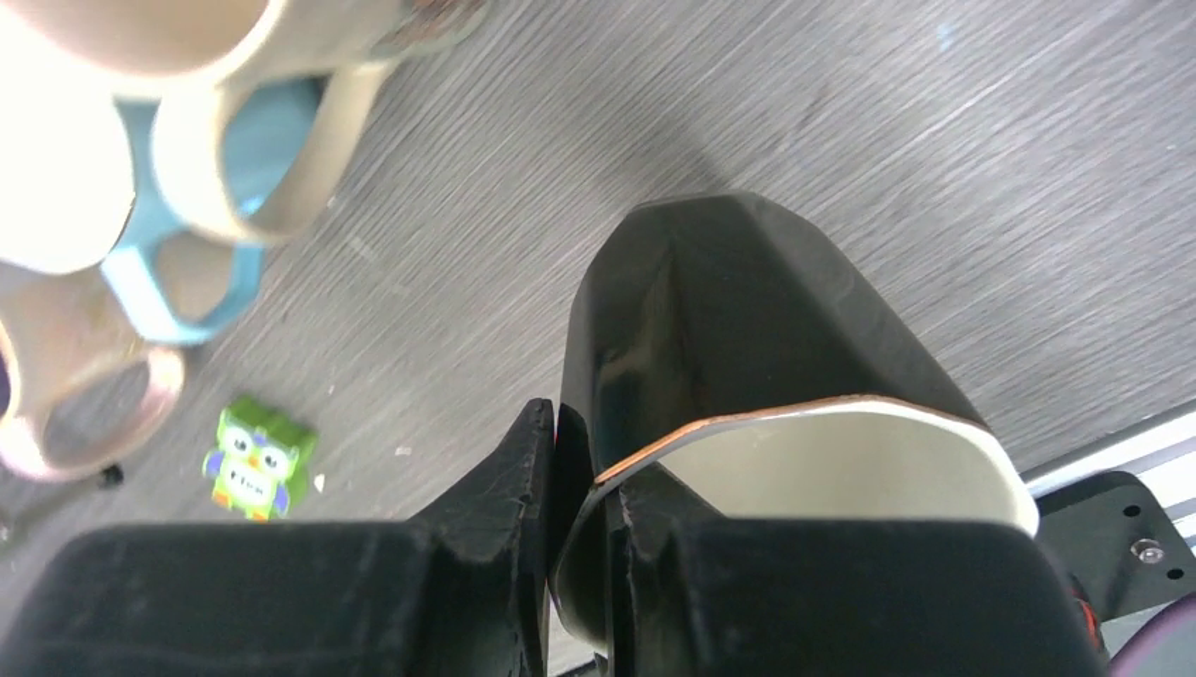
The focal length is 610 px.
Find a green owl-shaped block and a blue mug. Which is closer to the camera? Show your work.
Green owl-shaped block: pixel (255, 464), depth ~ 33.6 cm
Blue mug: pixel (271, 123), depth ~ 22.4 cm
Compare the depths: 22.4 < 33.6
Closer: blue mug
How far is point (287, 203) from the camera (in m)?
0.178
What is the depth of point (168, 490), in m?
0.387
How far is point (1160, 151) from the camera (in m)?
0.212
